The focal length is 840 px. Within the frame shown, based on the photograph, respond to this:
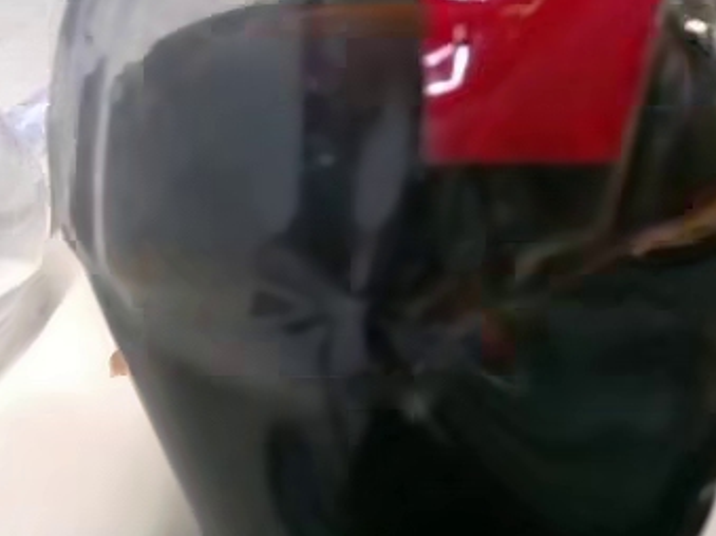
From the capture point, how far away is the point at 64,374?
20.5cm

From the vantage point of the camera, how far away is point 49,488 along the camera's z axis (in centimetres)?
17.2

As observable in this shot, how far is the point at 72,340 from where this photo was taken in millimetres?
216

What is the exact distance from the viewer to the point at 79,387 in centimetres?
20.0

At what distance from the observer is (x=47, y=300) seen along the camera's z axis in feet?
0.755

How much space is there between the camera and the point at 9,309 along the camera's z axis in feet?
0.675

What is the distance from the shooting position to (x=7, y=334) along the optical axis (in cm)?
21.7
